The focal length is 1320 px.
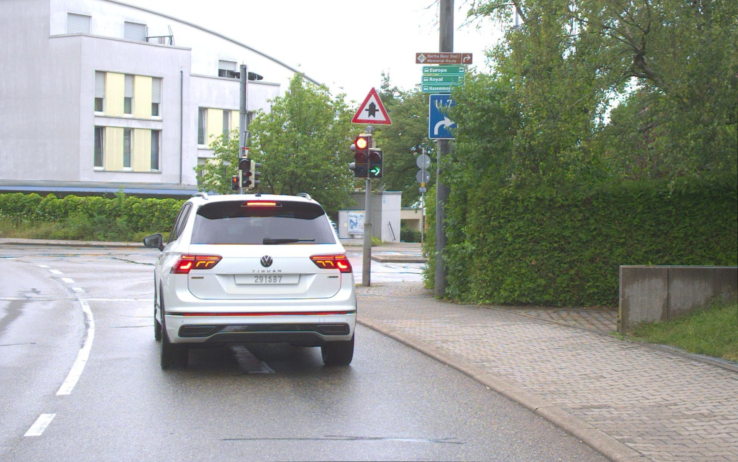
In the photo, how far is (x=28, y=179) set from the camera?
68.9m

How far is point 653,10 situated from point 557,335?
6.64 metres

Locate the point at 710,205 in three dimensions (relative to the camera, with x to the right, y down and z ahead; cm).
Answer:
(498, -30, 1907)

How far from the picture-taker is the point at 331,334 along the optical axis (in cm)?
1153

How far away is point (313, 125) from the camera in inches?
2137

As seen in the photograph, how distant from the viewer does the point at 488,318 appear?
59.2 ft

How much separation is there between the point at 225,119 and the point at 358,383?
63.4 m

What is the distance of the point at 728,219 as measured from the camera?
1900 centimetres

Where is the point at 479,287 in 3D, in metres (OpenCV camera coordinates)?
(1.80, 0.98, 21.06)

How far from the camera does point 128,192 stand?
183 feet

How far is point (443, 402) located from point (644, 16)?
11449 millimetres

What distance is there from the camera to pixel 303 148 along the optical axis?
53.0m

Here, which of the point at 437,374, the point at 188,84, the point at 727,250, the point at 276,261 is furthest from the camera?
the point at 188,84

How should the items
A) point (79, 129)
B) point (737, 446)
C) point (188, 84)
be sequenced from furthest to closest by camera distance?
point (188, 84)
point (79, 129)
point (737, 446)

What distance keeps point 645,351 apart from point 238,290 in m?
4.36

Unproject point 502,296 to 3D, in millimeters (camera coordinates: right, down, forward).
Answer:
(2079, 1058, 20054)

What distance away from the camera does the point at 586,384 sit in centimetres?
1127

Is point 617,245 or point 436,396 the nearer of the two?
point 436,396

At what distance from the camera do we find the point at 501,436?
29.6ft

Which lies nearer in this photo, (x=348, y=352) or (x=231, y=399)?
(x=231, y=399)

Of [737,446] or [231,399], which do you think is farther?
[231,399]

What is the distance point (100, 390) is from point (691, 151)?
10342 mm

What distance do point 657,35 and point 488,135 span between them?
10.9 feet
